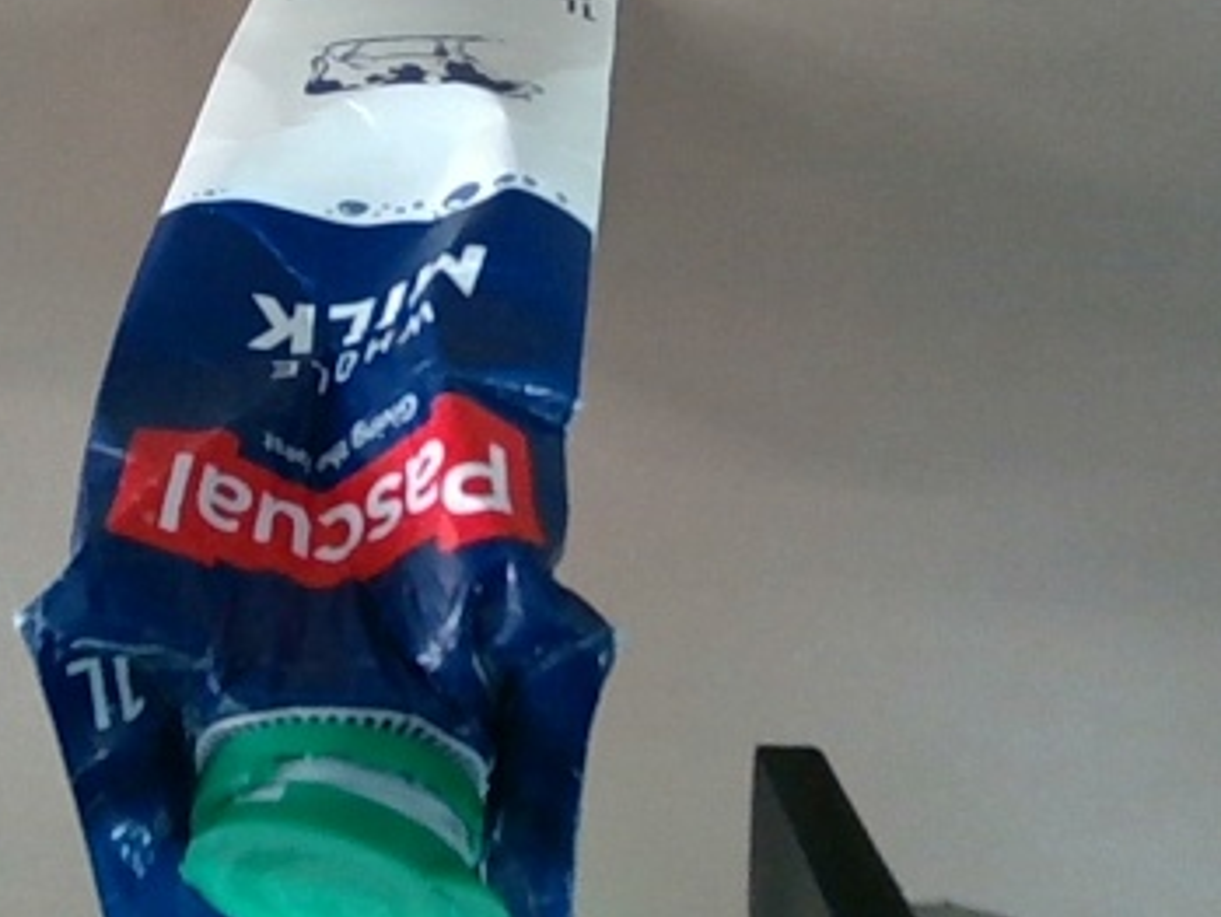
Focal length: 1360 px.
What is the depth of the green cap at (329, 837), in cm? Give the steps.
True size ≈ 2.8 cm
Opposite edges: (194, 826), (479, 850)
Size in pixels = sqrt((479 - 194)^2 + (850 - 826)^2) = 286 px
Distance = focal length * true size / size in pixels = 1360 * 2.8 / 286 = 13.3 cm
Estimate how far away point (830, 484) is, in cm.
35.2
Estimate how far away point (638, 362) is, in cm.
33.5
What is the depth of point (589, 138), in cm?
21.1
